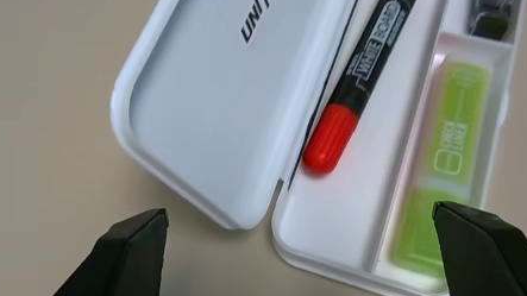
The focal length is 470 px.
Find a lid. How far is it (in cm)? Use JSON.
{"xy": [217, 90], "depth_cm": 18.3}
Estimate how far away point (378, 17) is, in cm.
24.0
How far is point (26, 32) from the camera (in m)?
0.263
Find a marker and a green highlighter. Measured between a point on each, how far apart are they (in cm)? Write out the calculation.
Marker: pixel (350, 99), depth: about 22.3 cm
Green highlighter: pixel (445, 168), depth: about 21.1 cm
Difference in the image plane: about 5.3 cm
Depth difference = 22.3 - 21.1 = 1.2 cm
Total distance = sqrt(difference in the image plane^2 + depth difference^2) = sqrt(5.3^2 + 1.2^2) = 5.4 cm
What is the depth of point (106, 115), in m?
0.241
